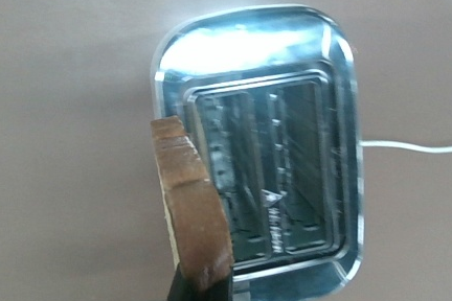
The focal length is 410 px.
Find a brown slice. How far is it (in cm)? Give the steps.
Position in the image: (195, 212)
Edges: (165, 208), (218, 198)
Size in pixels = √((218 − 165)² + (208 − 198)²) = 54 px
True size ≈ 2.1 cm
Distance from the camera = focal length × true size ÷ size in pixels = 410 × 2.1 ÷ 54 = 15.9 cm
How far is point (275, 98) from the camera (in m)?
0.31
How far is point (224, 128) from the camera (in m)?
0.32
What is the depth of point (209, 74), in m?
0.29
